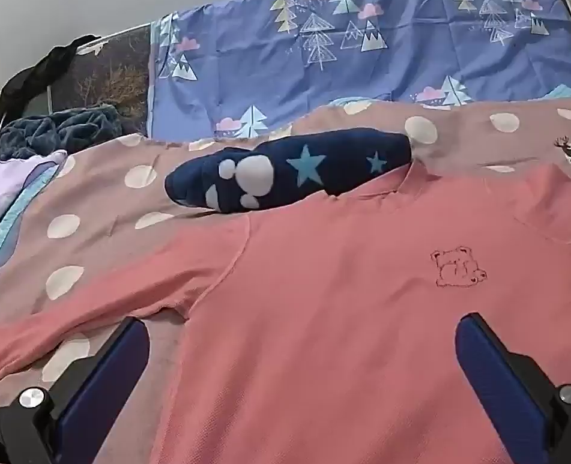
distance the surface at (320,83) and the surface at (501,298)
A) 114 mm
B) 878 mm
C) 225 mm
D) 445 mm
B
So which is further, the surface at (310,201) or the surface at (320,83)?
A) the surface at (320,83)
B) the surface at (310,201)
A
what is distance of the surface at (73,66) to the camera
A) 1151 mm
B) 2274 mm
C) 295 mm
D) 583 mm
A
